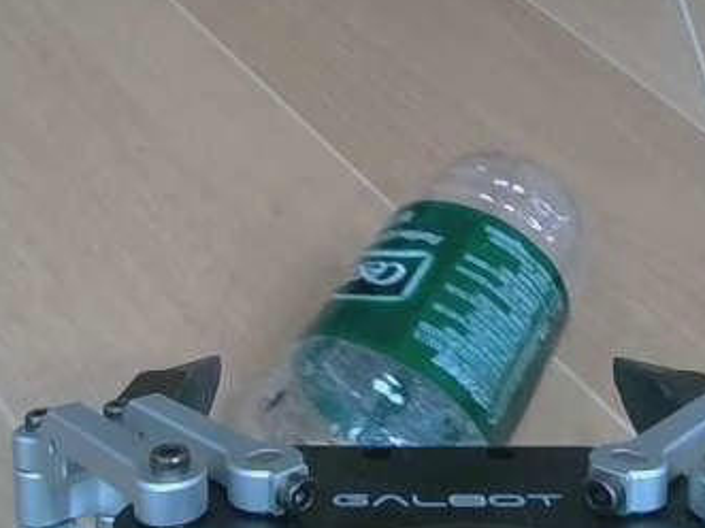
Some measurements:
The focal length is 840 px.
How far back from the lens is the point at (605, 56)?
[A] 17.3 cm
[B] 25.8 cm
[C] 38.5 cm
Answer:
C
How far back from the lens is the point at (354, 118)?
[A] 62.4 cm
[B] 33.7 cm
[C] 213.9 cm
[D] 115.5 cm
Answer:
B
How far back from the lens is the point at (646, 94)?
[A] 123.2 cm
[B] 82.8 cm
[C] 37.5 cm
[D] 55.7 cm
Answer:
C
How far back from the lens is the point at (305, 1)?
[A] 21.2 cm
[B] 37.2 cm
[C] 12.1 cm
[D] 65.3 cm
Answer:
B
